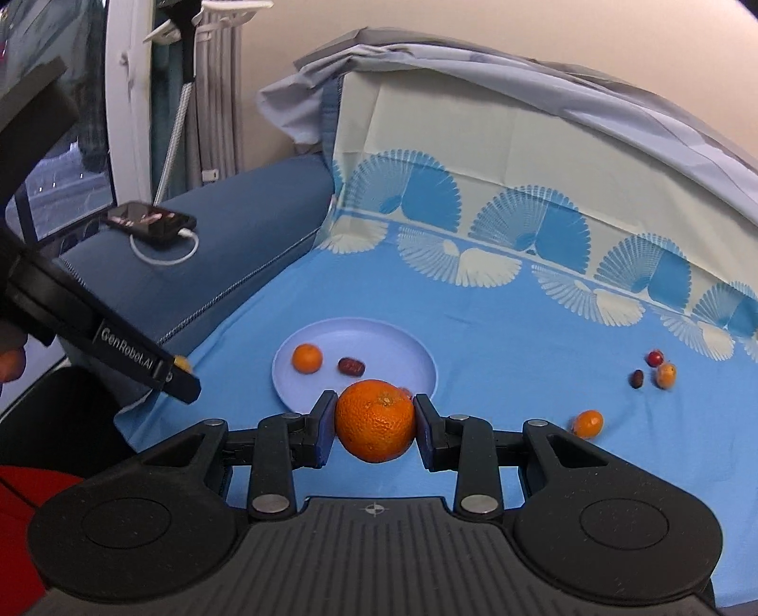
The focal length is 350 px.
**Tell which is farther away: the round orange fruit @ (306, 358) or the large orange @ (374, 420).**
the round orange fruit

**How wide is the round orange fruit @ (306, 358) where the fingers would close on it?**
1.6 inches

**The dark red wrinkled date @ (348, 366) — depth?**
17.4 inches

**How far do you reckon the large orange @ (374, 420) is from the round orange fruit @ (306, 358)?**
12.8 inches

